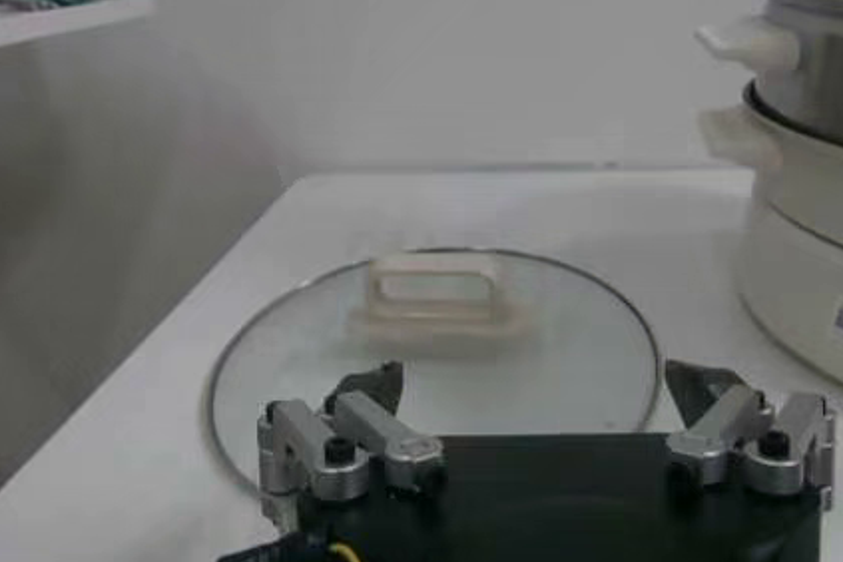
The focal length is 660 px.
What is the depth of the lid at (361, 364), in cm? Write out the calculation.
Actual size ≈ 28.5 cm
Edges: (209, 386), (643, 324)
Size in pixels = sqrt((643 - 209)^2 + (386 - 324)^2) = 438 px
Depth = focal length * actual size / size in pixels = 660 * 28.5 / 438 = 42.9 cm
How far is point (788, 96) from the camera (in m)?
0.37
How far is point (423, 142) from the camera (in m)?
0.74
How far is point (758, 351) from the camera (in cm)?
42.3
